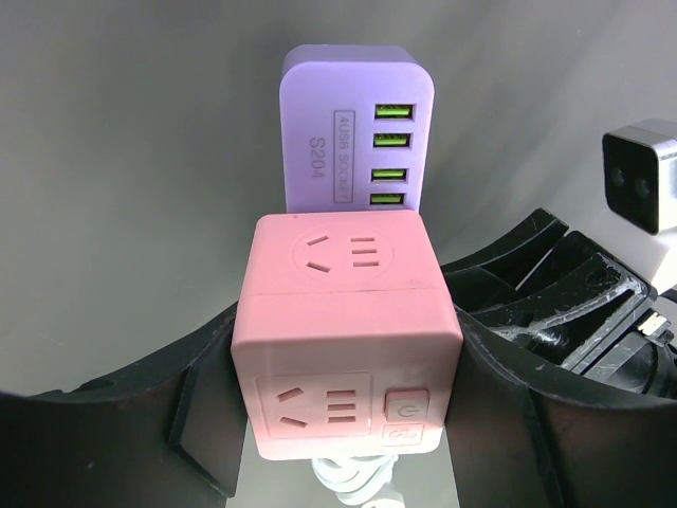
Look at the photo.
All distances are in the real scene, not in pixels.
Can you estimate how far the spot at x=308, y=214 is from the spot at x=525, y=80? approximately 20.6 cm
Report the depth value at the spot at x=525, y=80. approximately 26.7 cm
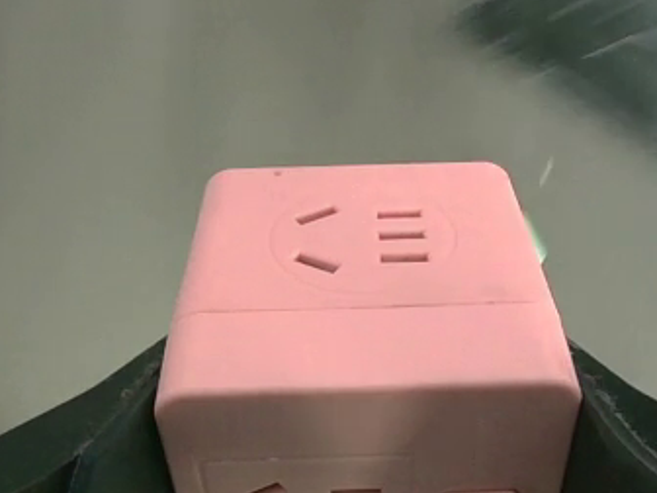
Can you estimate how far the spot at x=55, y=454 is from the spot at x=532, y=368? approximately 6.1 cm
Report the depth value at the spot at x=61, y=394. approximately 30.7 cm
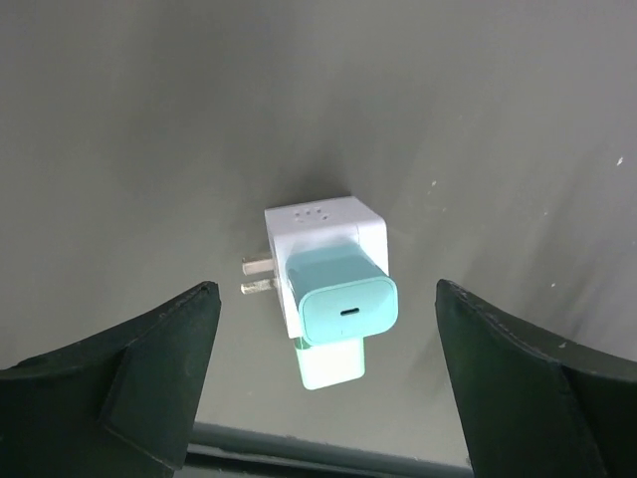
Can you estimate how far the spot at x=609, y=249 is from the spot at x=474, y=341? approximately 29.1 cm
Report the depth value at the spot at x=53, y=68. approximately 19.5 cm
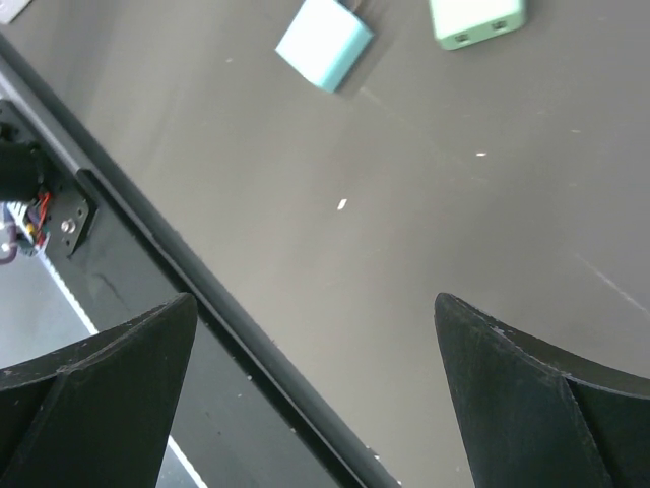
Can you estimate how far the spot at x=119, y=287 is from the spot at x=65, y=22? approximately 26.7 cm
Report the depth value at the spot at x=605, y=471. approximately 6.3 cm
